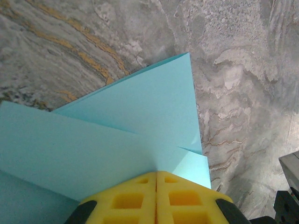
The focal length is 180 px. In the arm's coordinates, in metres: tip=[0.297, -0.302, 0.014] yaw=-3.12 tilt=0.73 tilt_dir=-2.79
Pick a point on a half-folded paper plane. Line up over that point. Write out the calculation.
Half-folded paper plane: at (140, 121)
Where the gripper would land: (153, 180)
Error right in the picture ~ -0.010 m
Error up in the picture ~ 0.034 m
Picture right, in the arm's axes = (cos(yaw), sin(yaw)) = (cos(-3.12), sin(-3.12)) = (-1.000, -0.022)
Picture up, in the arm's axes = (-sin(yaw), cos(yaw)) = (0.022, -1.000)
Move = error right * picture right + error up * picture up = -0.010 * (-1.000, -0.022) + 0.034 * (0.022, -1.000) = (0.011, -0.034) m
Goal = tip + move = (0.297, -0.302) + (0.011, -0.034) = (0.308, -0.336) m
Distance to move = sqrt(0.011**2 + (-0.034)**2) = 0.036 m
Already lined up (within 0.02 m)? 0.036 >= 0.02, so no
